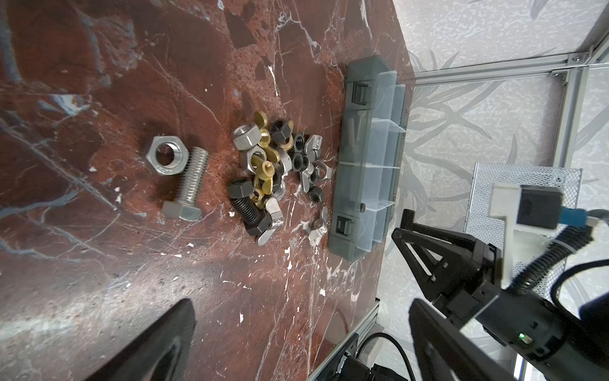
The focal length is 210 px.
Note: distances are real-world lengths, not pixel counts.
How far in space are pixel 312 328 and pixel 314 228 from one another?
18.1cm

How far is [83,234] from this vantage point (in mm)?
122

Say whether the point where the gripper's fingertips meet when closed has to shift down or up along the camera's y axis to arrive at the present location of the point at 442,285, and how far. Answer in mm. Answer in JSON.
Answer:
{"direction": "down", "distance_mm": 46}

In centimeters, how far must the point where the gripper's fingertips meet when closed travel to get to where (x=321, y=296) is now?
31.6

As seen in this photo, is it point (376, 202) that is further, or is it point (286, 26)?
point (376, 202)

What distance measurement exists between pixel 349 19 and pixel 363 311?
658 millimetres

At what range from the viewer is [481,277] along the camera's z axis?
20.6 cm

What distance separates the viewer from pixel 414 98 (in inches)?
29.24

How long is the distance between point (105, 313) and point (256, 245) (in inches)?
4.95

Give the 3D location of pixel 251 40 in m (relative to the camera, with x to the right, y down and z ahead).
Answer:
(-0.046, -0.124, 0.190)

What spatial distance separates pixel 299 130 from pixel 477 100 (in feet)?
2.245

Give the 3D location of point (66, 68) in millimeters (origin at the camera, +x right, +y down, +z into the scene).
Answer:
(-120, -58, 108)

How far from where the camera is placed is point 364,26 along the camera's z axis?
357 millimetres

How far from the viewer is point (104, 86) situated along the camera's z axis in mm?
120

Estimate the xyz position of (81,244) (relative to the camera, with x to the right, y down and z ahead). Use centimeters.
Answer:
(-12.7, 2.9, 12.2)

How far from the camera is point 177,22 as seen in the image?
143mm

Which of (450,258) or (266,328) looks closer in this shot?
(450,258)

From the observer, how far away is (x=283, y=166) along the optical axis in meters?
0.217

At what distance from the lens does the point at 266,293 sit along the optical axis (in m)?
0.261

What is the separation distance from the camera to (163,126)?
0.147 m

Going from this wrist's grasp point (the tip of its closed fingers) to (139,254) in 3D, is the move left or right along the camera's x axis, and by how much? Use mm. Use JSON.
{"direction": "left", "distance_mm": 112}

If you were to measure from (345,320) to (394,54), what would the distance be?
1.955 ft

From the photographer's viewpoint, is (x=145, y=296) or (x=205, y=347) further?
(x=205, y=347)

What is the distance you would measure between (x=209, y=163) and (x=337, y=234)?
238 millimetres

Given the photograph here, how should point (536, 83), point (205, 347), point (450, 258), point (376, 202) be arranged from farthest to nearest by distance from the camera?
point (536, 83), point (376, 202), point (450, 258), point (205, 347)

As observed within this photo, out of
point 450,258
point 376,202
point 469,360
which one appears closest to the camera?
point 469,360

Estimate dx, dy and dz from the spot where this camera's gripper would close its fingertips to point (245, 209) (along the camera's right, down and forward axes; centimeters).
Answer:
(-5.2, -3.4, 9.9)
